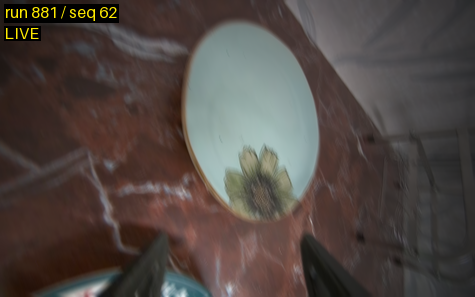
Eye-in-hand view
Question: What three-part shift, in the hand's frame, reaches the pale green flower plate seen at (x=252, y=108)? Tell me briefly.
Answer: Shift 2.0 cm right, 4.1 cm up and 12.4 cm forward.

